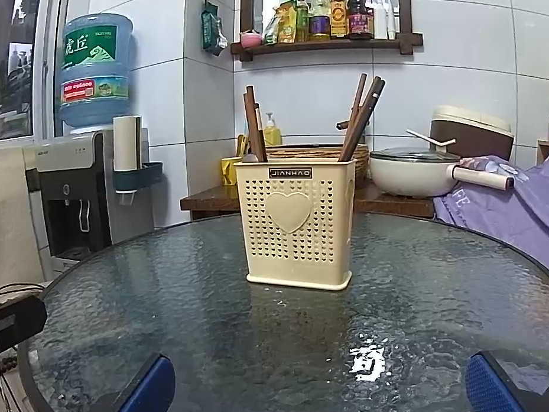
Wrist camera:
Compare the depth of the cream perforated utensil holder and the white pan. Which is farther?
the white pan

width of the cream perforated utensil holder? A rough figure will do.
5 in

